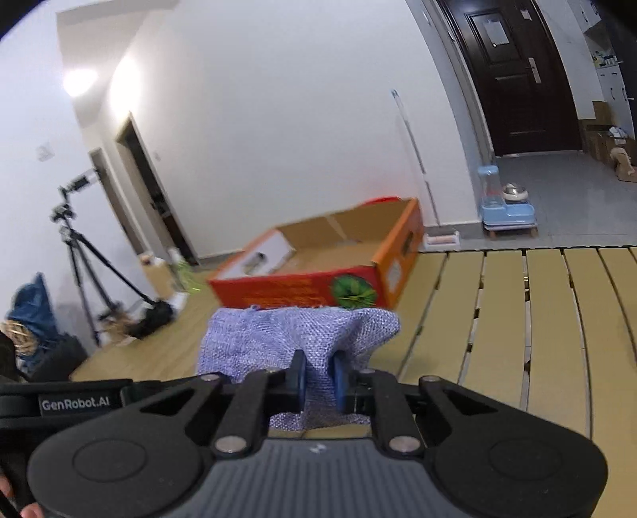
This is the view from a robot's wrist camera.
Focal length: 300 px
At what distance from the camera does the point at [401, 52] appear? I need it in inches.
41.2 in from the camera.
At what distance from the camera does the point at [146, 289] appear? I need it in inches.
54.7 in from the camera.
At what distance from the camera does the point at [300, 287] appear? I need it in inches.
15.1 in from the camera.
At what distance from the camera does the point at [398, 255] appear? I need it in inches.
14.6 in from the camera.
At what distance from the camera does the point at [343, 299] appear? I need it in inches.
14.1 in from the camera.
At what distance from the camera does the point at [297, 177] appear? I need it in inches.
72.1 in from the camera.
